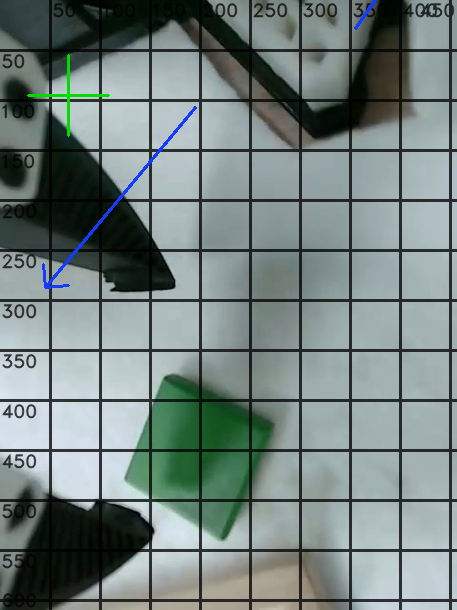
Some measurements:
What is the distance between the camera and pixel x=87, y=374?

About 5.8 inches.

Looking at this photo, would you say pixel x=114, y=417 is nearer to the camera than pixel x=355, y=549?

No.

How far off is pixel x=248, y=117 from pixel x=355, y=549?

About 4.8 inches.

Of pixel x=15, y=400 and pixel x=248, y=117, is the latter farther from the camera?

No.

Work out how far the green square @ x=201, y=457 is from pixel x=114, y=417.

About 1.4 inches.

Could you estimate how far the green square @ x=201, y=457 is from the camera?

About 4.8 inches.

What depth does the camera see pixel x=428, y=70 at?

About 4.2 inches.

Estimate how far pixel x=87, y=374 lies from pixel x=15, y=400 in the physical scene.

About 1.4 inches.

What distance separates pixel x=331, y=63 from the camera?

About 4.2 inches.

